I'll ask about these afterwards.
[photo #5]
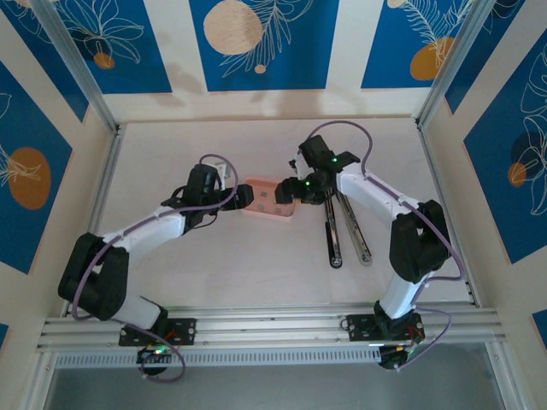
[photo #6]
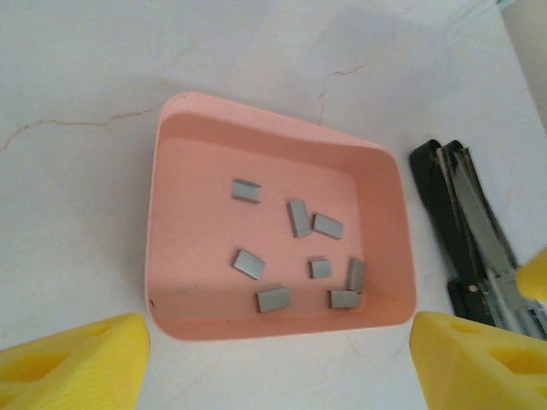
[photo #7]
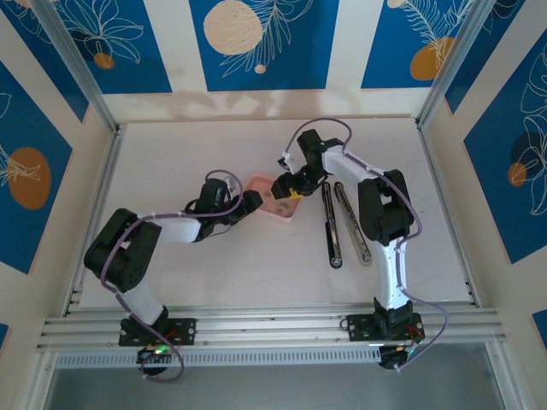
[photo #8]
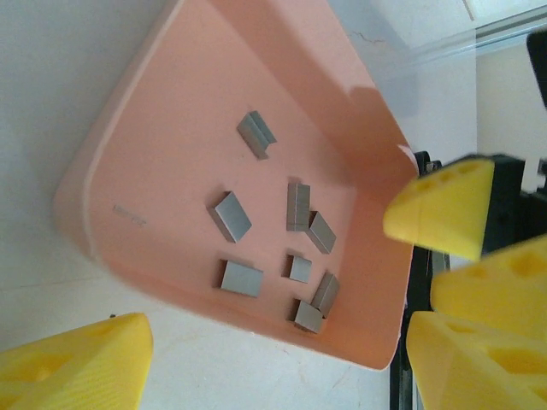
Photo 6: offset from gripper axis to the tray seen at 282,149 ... right by 3 millimeters, up by 0 millimeters
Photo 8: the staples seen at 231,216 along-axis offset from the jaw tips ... 63 millimeters
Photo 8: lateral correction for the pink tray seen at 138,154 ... left
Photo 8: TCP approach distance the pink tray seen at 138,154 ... 47 millimeters
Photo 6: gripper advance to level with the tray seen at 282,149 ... 174 millimeters
